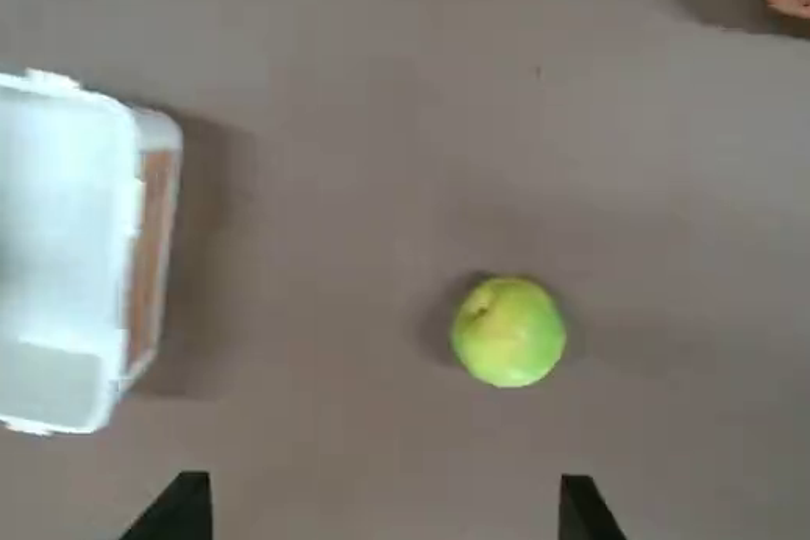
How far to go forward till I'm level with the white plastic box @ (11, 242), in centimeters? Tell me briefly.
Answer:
30.2 centimeters from the fingertips.
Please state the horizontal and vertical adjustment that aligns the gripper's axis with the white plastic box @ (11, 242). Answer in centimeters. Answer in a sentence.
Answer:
Move 30.7 centimeters left and 4.7 centimeters up.
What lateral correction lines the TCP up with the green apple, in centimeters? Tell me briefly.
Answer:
Roughly 6.5 centimeters right for the green apple.
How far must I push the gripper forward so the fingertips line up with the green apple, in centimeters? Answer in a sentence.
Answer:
The green apple is 27.4 centimeters ahead.
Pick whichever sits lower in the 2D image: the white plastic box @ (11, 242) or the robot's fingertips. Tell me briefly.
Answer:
The robot's fingertips are lower in the 2D image.
